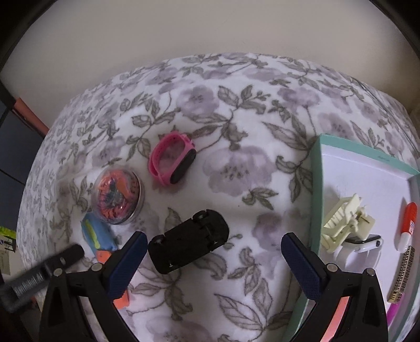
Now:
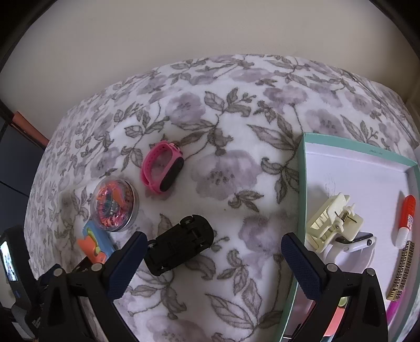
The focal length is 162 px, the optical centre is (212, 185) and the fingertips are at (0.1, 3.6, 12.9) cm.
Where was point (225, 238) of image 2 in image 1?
[237, 235]
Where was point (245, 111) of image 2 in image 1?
[260, 108]
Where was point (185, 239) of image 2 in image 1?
[197, 235]
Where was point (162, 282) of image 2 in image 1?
[167, 280]
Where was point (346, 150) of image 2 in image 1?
[357, 155]
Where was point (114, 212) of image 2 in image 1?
[117, 203]
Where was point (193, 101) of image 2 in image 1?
[206, 94]
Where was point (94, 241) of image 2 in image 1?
[92, 234]
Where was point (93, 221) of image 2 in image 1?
[93, 212]
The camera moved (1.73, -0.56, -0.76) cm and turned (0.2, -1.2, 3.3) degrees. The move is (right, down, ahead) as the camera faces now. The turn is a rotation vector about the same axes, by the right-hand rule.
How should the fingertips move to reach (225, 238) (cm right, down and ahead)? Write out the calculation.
Same point in image 1: (237, 235)
Lens distortion: too large to triangulate
Depth ~ 15.2 cm
Right of the camera ~ 1.2 cm
Down from the camera ~ 5.2 cm
Offset = (right, down, depth) - fingertips = (1.2, 5.2, 15.2) - (0.1, 3.6, 12.9) = (1.1, 1.6, 2.3) cm
Between the fingers? no
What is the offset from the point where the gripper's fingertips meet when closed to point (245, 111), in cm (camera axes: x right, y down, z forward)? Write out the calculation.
Same point in image 1: (260, 108)
Lens distortion: too large to triangulate
Depth ~ 20.1 cm
Right of the camera ~ 4.4 cm
Down from the camera ~ -10.1 cm
Offset = (right, down, depth) - fingertips = (4.4, -10.1, 20.1) - (0.1, 3.6, 12.9) = (4.3, -13.7, 7.2) cm
Between the fingers? no
